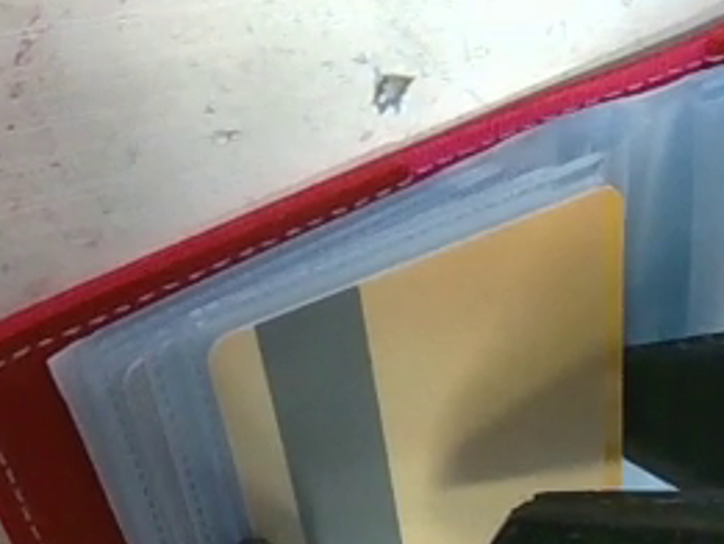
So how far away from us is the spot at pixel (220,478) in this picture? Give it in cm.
It's roughly 14.2 centimeters from the lens.

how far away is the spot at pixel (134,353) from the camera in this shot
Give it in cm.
It's 13.1 centimeters away.

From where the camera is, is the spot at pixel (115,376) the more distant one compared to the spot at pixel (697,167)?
No

